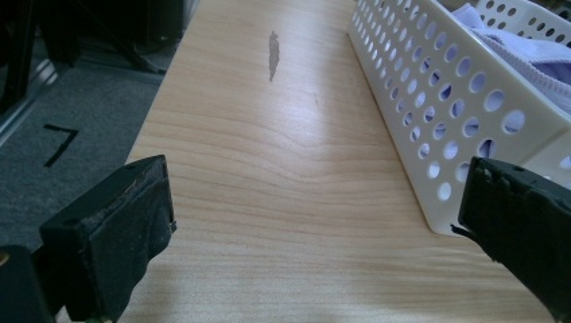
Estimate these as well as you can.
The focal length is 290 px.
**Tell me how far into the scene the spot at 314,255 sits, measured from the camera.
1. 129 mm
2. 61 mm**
1.

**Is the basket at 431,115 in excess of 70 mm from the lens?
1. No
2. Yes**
2.

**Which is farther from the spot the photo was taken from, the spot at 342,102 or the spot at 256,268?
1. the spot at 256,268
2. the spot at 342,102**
2.

